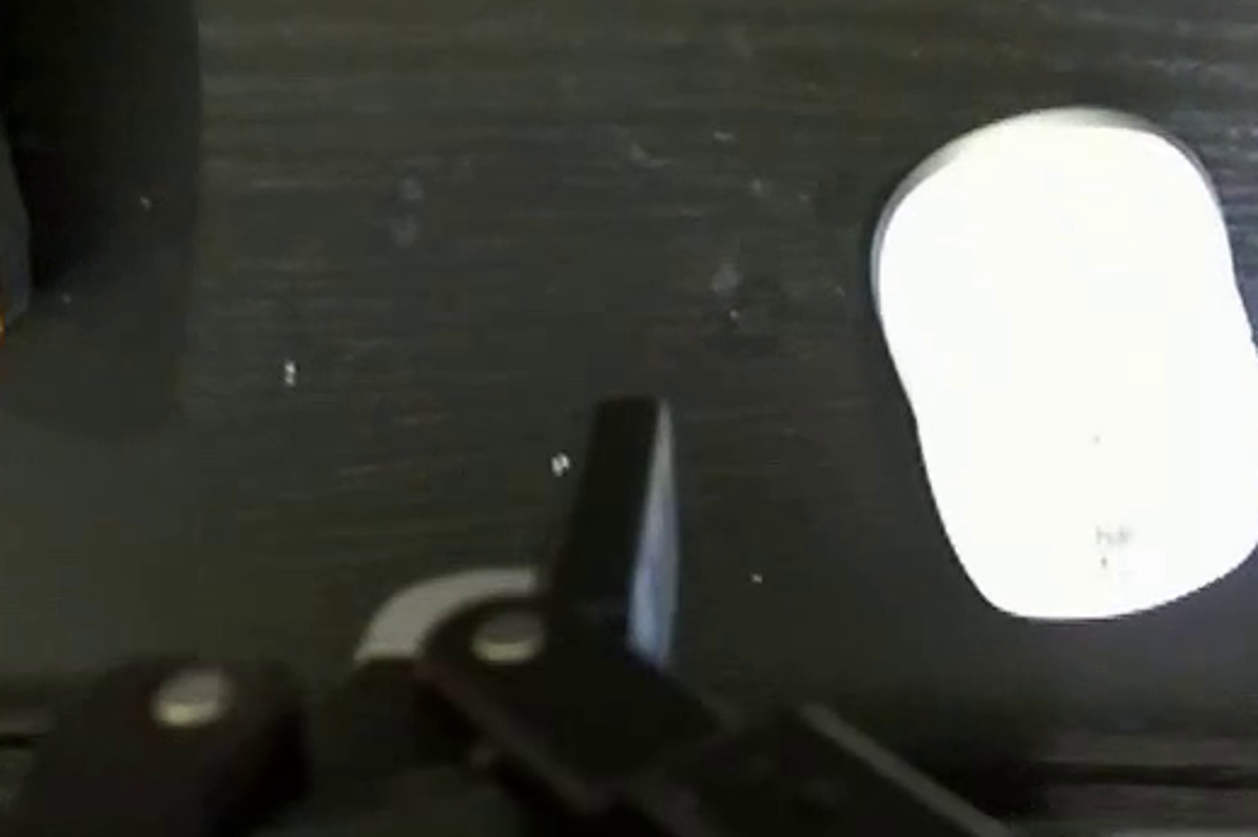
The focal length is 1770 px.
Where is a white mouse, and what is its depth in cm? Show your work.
Pixel: (1060, 301)
Opposite edges: (1013, 118), (1138, 611)
Size in pixels = √((1138 − 1013)² + (611 − 118)²) = 509 px
Real size ≈ 9.3 cm
Depth = focal length × real size / size in pixels = 1770 × 9.3 / 509 = 32.3 cm
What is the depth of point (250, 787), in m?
0.102
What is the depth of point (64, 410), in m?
0.334
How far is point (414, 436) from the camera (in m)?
0.335
